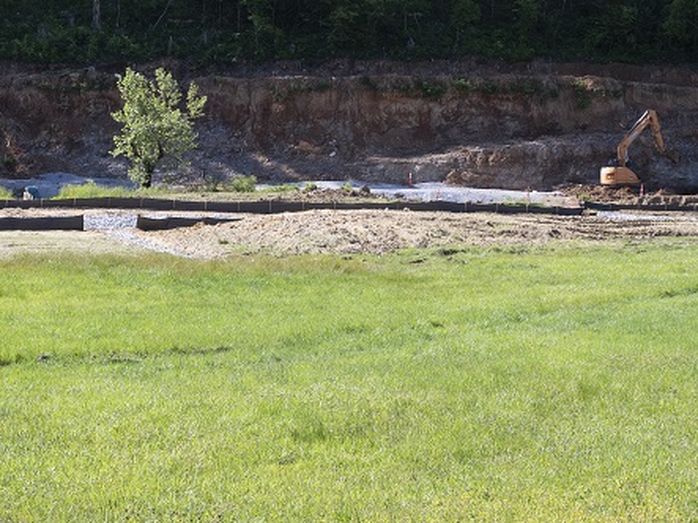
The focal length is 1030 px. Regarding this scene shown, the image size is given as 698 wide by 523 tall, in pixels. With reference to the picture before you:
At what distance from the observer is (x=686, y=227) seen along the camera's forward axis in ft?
126

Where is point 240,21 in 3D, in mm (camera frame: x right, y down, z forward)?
(-6715, -14839, 62426)

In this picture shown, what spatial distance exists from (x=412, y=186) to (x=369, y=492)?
44.5 meters

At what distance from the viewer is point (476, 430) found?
37.0 ft

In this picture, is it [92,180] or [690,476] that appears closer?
[690,476]

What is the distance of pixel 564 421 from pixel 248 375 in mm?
4585

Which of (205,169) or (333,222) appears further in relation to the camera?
(205,169)

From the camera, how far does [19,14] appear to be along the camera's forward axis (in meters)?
61.4

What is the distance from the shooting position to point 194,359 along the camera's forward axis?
15656mm

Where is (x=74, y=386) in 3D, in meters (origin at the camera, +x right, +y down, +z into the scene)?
(-3.58, 1.63, 13.31)

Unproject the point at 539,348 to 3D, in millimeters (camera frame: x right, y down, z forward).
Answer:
(2939, 1340, 16182)

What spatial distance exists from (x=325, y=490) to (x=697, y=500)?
126 inches

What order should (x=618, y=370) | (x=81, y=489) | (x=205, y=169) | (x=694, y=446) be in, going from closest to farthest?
(x=81, y=489)
(x=694, y=446)
(x=618, y=370)
(x=205, y=169)

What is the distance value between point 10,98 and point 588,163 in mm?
31453

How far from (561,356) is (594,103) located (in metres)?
44.6

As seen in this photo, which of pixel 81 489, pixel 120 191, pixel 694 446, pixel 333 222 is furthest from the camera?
pixel 120 191

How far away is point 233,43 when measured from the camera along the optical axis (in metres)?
60.2

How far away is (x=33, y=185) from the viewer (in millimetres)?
50167

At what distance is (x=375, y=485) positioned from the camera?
9.37m

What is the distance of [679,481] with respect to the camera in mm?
9607

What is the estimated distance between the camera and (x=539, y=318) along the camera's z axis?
19918 millimetres

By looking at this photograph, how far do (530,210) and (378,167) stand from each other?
14277mm
